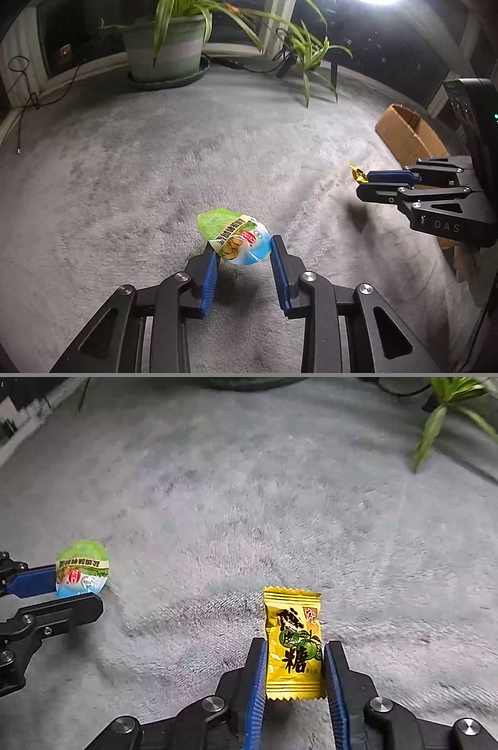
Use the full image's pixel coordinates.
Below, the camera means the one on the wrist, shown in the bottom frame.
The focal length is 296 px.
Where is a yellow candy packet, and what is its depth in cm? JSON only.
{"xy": [294, 647], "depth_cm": 12.0}
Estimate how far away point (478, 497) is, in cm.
19.1
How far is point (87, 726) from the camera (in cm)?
13.7
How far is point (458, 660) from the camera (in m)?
0.14
